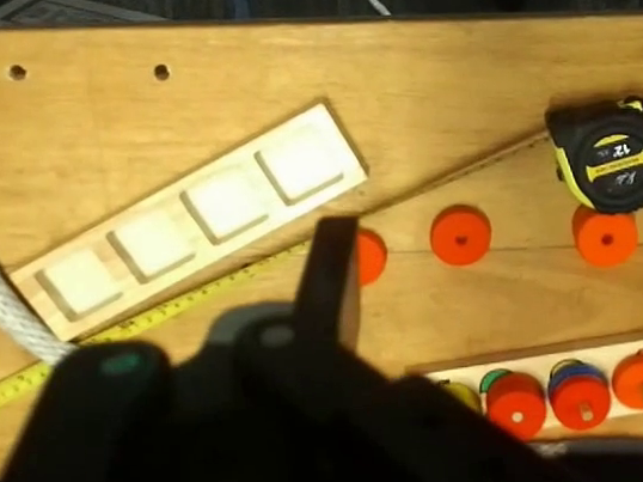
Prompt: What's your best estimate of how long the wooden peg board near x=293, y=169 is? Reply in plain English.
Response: My estimate is 0.218 m.

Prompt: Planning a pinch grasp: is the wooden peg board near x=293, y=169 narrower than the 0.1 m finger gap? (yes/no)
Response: Yes

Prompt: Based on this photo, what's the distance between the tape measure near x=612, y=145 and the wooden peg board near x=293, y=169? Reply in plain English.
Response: Just about 0.184 m.

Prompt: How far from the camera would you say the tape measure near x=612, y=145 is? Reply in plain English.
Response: That's 0.489 m.

